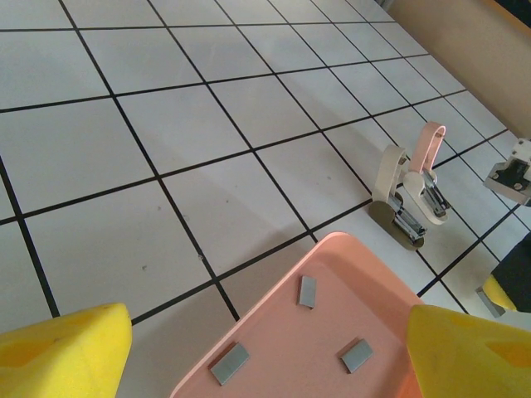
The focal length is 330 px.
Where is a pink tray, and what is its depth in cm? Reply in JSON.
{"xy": [294, 343], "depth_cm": 23.7}
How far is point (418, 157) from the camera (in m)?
0.36
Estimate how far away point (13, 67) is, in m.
0.29
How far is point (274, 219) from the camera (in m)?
0.29
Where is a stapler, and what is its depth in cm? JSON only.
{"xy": [421, 178], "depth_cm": 36.1}
